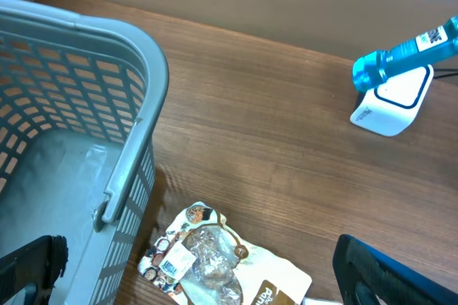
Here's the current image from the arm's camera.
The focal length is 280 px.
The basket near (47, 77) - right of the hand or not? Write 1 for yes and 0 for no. 0
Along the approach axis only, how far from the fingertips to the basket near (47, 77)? About 28.7 cm
